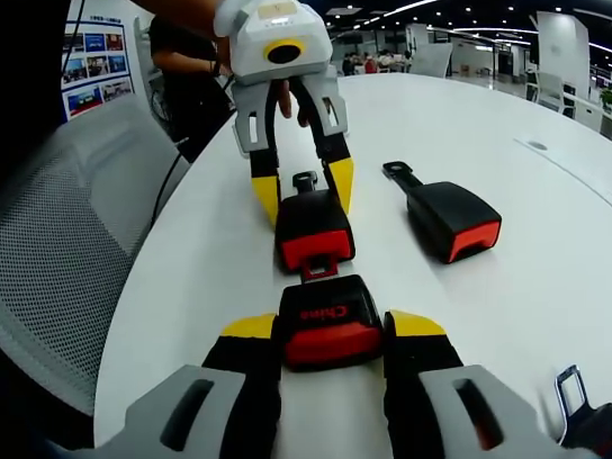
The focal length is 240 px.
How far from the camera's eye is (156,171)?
0.339 metres

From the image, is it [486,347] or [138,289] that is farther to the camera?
[138,289]

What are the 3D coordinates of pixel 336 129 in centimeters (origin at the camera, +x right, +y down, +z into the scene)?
(2.5, -8.3, 18.5)

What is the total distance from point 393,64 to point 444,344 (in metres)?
5.873

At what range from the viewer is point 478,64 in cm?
370.5

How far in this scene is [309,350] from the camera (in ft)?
0.333

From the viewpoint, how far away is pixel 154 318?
152 mm

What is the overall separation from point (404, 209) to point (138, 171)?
373mm

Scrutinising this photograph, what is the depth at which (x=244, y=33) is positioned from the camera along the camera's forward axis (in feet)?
0.342

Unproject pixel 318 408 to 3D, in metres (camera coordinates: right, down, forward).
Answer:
(0.005, 0.090, 0.094)

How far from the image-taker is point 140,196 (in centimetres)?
29.3

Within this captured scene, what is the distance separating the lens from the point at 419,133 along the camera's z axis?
345 millimetres

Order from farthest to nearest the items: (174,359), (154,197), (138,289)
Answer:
(154,197) > (138,289) > (174,359)

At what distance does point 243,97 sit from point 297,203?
10.1 centimetres

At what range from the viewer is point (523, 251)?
12.8 centimetres

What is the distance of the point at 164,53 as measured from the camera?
69.0cm

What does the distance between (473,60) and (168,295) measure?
7.089 m

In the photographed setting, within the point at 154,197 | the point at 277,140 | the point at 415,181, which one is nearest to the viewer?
the point at 415,181

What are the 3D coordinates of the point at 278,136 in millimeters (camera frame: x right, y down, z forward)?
(-57, -185, 450)

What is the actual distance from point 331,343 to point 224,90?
48.15 inches

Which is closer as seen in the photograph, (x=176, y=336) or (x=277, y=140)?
(x=176, y=336)

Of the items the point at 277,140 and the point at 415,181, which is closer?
the point at 415,181

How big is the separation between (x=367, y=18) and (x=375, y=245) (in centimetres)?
736.4
